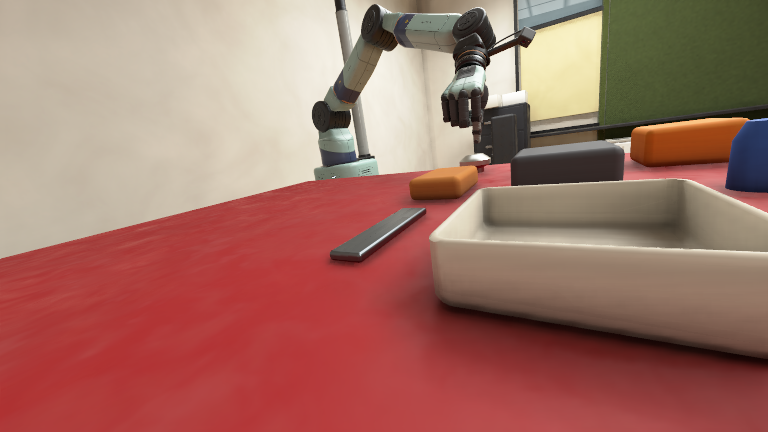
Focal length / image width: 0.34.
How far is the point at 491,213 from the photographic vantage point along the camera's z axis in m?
0.224

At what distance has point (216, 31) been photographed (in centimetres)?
147.4

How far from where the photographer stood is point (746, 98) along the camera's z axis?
2.468 meters

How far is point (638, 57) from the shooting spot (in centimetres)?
272.3

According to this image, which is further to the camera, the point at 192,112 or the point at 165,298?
the point at 192,112

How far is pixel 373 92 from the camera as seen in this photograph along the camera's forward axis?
9.110ft

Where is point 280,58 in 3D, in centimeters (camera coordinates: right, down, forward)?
(-67.3, -102.3, 182.3)

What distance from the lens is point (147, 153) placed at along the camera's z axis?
122.2 cm

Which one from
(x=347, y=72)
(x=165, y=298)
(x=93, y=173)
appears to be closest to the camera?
(x=165, y=298)

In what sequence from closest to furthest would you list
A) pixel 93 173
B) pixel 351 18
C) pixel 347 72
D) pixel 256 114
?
1. pixel 347 72
2. pixel 93 173
3. pixel 256 114
4. pixel 351 18

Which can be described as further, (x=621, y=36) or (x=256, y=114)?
(x=621, y=36)

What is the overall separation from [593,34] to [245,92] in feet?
11.200

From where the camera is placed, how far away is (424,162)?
3895 millimetres

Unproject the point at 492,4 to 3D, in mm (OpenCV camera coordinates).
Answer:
(1265, -2465, 3269)

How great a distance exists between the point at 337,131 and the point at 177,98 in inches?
33.32

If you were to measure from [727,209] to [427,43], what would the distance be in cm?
71.1

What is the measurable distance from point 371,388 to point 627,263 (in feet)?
0.312

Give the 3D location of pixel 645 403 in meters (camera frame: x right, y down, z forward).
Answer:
(0.072, 0.052, 0.078)

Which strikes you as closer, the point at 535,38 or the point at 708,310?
the point at 708,310

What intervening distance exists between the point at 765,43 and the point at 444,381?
13.615 ft

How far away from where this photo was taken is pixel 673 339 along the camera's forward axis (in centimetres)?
9.3

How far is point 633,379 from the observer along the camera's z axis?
0.085 m

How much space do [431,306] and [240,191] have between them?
168.4 cm
